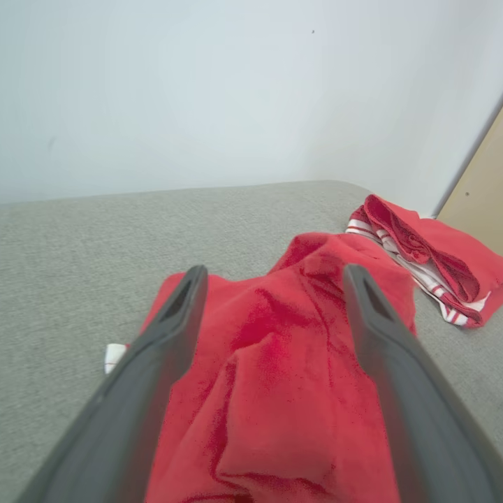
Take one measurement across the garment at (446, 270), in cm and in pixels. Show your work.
Physical span ≈ 19.7 cm
Opposite edges: (353, 213), (501, 304)
Apparent span = sqrt((501 - 353)^2 + (304 - 213)^2) = 174 px
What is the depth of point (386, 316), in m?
0.08
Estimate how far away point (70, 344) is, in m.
0.19
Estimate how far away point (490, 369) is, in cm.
29.0
